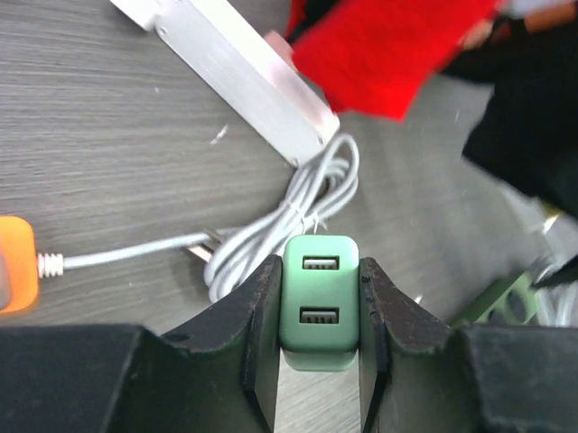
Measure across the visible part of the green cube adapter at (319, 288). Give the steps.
True size ~ 4.5 cm
Endpoints: (319, 234), (319, 371)
Size in the image = 371 - 234 = 137 px
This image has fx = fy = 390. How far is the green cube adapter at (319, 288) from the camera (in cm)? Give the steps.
Distance = focal length * true size / size in the image = 390 * 4.5 / 137 = 12.8 cm
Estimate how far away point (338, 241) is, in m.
0.13
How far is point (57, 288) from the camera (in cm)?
22.5
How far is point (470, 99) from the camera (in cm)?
54.8
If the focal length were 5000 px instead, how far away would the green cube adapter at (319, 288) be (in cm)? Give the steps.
Distance = focal length * true size / size in the image = 5000 * 4.5 / 137 = 164.2 cm
